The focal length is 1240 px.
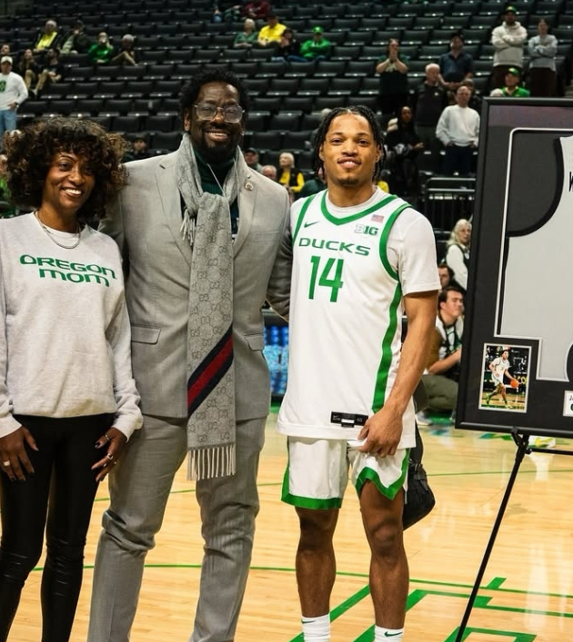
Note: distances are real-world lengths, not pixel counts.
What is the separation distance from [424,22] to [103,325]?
13502mm

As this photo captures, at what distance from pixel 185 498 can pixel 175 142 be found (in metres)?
7.49

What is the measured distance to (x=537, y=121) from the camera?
3260mm

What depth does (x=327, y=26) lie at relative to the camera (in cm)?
1662

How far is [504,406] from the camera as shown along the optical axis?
3213mm

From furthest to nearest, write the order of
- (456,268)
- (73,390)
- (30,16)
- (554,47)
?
1. (30,16)
2. (554,47)
3. (456,268)
4. (73,390)

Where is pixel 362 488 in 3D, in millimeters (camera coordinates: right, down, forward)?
(208, 457, 3375)

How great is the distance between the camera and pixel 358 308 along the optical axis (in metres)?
3.35

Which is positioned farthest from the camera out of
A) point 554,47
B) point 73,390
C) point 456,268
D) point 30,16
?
point 30,16

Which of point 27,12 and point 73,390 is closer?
point 73,390

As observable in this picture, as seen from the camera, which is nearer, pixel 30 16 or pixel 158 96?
pixel 158 96

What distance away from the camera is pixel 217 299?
3.37 metres

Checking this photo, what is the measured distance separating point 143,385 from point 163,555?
195cm

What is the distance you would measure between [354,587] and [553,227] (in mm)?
2053

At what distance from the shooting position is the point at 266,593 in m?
4.65

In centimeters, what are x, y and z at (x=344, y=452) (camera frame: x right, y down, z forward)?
(16, 36, 342)

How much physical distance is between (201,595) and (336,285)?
1014 millimetres

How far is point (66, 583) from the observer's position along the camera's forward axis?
130 inches

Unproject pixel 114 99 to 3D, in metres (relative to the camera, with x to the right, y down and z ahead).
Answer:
(-2.11, -2.71, 15.28)

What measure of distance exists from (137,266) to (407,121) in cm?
873

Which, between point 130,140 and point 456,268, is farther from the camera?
point 130,140

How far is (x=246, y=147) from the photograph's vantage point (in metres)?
12.7

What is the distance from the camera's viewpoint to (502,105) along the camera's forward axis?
3.27 m
